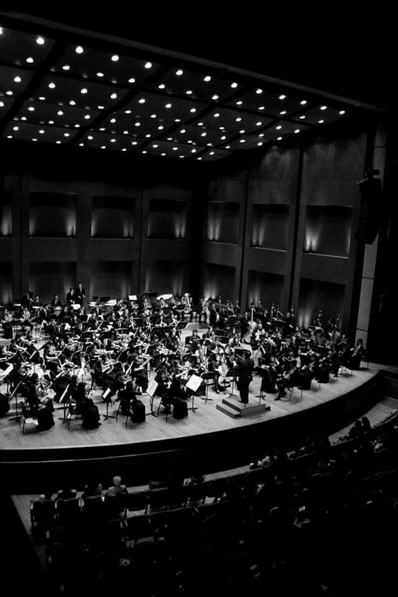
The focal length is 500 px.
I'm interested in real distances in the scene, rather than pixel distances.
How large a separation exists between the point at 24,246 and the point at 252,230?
9.86 m

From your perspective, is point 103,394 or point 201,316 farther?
point 201,316

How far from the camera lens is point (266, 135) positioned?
19.4 m

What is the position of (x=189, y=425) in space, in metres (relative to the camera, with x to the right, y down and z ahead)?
(-0.21, 2.71, 10.59)

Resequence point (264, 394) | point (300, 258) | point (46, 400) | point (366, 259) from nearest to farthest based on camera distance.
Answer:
point (46, 400) < point (264, 394) < point (366, 259) < point (300, 258)

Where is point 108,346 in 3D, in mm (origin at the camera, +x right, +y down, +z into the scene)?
(-2557, 1345, 14047)

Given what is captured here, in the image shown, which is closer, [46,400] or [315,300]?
[46,400]

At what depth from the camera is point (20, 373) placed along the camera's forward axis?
10508mm

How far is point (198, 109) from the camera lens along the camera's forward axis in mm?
15906

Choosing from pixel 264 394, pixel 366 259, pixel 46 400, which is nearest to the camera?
pixel 46 400

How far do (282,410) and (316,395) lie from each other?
5.07 ft

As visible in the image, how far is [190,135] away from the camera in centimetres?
1892

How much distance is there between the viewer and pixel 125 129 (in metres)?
17.9

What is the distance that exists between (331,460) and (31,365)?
23.4ft

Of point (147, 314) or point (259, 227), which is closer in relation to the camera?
point (147, 314)

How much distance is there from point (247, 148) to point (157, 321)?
9366 mm

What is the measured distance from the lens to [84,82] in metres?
13.2

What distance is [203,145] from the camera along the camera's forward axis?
2078cm

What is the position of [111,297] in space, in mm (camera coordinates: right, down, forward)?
(-4260, -45, 24062)

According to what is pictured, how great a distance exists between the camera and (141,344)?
1405 centimetres

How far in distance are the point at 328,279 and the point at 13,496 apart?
536 inches

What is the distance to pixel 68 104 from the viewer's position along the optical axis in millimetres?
14953

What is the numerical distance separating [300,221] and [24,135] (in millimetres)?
11096
